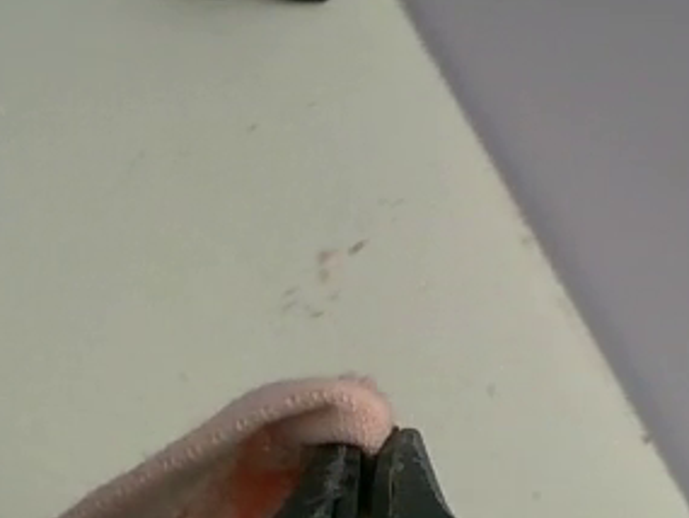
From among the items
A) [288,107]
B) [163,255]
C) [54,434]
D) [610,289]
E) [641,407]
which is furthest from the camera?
[641,407]

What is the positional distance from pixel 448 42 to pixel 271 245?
278 millimetres

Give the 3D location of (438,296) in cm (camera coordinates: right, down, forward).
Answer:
(7.0, 2.8, 69.2)

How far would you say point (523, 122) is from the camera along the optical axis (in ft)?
2.533

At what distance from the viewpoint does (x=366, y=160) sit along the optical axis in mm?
675

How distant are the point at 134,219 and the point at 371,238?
0.188 meters

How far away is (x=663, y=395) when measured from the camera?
2.799 ft

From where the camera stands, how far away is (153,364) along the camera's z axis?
503 mm

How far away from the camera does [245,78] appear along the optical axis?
1.996 feet

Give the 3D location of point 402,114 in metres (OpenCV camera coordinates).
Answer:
(0.045, -0.109, 0.718)

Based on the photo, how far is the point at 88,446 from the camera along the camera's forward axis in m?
0.465

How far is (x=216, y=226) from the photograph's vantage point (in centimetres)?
55.9

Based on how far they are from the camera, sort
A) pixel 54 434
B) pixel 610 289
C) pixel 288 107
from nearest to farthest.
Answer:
pixel 54 434 → pixel 288 107 → pixel 610 289

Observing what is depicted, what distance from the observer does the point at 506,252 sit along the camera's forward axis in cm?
77.3

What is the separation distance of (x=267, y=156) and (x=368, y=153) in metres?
0.100

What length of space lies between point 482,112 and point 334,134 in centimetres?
18.2

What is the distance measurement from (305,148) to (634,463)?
0.438 metres

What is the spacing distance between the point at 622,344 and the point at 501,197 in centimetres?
18.7

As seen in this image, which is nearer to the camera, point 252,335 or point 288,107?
point 252,335

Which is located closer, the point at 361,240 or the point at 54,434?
the point at 54,434

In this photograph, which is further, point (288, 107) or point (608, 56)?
point (608, 56)

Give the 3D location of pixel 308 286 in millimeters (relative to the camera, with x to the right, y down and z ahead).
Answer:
(-22, 18, 599)

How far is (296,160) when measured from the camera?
0.622 meters
